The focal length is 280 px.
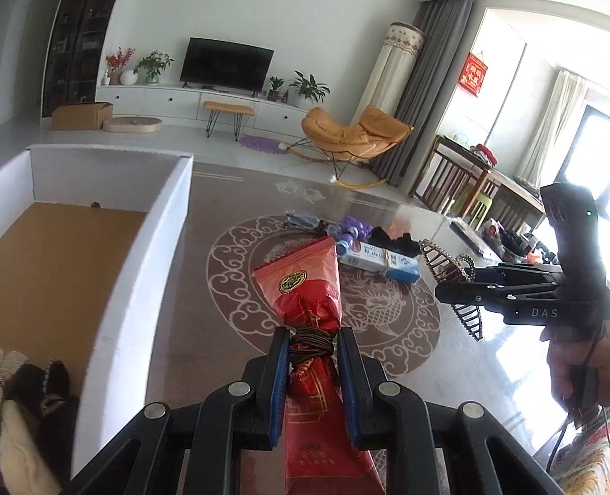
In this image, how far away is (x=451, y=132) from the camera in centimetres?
236.8

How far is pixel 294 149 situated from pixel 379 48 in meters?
1.640

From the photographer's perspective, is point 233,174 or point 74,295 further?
point 233,174

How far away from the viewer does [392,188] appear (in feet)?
8.743

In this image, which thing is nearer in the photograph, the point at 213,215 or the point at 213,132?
the point at 213,215

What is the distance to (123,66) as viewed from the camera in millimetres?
2021

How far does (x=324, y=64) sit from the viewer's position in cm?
253.9

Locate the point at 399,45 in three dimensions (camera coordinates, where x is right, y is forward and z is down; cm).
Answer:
(95.5, 220.2, -210.8)

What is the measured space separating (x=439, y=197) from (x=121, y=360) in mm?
2671

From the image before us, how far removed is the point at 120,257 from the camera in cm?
29.5

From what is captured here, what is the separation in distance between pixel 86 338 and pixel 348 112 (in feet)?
10.609

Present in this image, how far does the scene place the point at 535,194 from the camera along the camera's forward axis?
7.014 ft

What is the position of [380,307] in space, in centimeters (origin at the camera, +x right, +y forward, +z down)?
(10.7, 37.9, 8.5)

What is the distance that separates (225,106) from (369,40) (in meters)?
1.746

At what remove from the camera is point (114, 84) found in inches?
81.14

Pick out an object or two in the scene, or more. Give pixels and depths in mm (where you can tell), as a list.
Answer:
- orange rocking chair (353, 132)
- red snack packet (313, 304): 128 mm
- counter (208, 205): 460 mm
- television (227, 62): 2316 mm
- white box (145, 277): 194 mm
- cream pouch (23, 458)

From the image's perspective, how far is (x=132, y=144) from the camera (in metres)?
1.888

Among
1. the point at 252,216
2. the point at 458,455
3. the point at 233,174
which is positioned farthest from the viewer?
the point at 233,174
